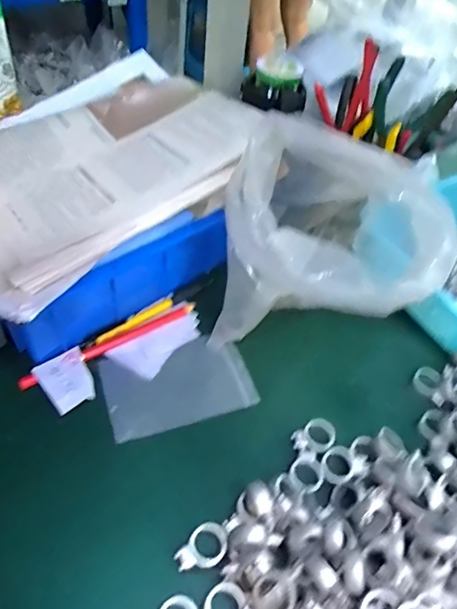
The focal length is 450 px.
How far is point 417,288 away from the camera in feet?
1.101

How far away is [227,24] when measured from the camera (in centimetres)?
42.7

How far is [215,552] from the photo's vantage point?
0.306m

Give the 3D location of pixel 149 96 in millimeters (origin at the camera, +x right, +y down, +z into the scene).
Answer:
(-84, -220, 478)

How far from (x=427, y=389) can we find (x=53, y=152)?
41.3 centimetres

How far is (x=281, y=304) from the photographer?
1.509ft

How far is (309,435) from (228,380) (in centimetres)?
8.3

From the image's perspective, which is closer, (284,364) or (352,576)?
(352,576)

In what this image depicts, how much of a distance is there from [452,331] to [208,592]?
0.316 metres

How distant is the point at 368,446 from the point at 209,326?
17.7cm

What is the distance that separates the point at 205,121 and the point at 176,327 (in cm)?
19.1

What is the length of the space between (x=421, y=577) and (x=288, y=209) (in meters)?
0.329

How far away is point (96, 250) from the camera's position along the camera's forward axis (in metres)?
0.344

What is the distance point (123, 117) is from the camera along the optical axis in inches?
18.38

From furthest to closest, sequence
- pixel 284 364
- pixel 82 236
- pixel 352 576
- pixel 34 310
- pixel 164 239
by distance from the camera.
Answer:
pixel 284 364
pixel 164 239
pixel 82 236
pixel 34 310
pixel 352 576

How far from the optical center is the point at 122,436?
0.359 m

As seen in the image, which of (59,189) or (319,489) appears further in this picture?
(59,189)

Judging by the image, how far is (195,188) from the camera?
379mm

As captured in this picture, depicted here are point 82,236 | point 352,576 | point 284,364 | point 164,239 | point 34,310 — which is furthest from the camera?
point 284,364

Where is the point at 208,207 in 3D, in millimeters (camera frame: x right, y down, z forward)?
(-19, -89, 415)

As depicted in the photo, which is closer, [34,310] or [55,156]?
[34,310]

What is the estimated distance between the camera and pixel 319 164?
0.372 metres

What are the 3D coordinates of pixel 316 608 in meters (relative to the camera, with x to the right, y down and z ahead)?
(0.052, 0.179, 0.266)
